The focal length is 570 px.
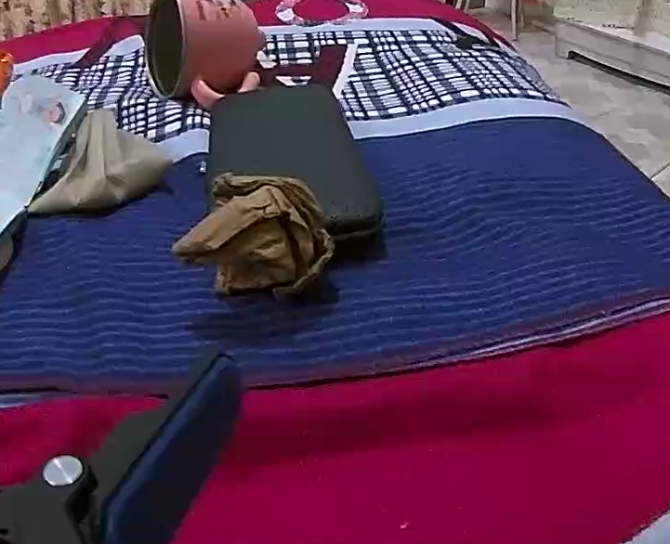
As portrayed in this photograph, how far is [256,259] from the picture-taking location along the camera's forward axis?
0.676 ft

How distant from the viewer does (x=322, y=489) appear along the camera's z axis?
0.538ft

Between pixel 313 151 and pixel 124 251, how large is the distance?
0.356 ft

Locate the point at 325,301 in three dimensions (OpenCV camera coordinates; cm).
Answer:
(-0.4, 1.1, 22.6)

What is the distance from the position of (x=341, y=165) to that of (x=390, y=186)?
3.1 centimetres

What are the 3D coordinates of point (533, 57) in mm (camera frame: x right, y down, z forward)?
(752, -830, 2007)

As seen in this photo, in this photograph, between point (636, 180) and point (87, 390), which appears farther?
point (636, 180)

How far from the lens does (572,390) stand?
0.18 m

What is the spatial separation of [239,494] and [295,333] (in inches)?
2.68

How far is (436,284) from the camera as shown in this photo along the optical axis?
0.754ft

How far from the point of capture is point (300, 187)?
0.22m

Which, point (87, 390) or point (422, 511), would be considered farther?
point (87, 390)

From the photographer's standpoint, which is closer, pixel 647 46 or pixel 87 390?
pixel 87 390

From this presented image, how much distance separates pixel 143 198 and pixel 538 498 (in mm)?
232

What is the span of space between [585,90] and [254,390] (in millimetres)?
1895

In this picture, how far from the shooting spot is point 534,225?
0.845ft

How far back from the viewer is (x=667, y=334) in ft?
0.63

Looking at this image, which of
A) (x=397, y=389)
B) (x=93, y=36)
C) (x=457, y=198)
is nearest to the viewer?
(x=397, y=389)

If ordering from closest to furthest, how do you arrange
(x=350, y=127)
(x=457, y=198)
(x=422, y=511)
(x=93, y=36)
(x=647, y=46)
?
(x=422, y=511), (x=457, y=198), (x=350, y=127), (x=93, y=36), (x=647, y=46)

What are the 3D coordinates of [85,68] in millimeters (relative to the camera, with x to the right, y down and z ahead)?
(-218, -157, 429)

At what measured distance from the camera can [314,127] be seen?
312mm

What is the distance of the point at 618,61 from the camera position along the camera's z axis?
5.904ft

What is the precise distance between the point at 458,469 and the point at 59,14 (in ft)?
8.31
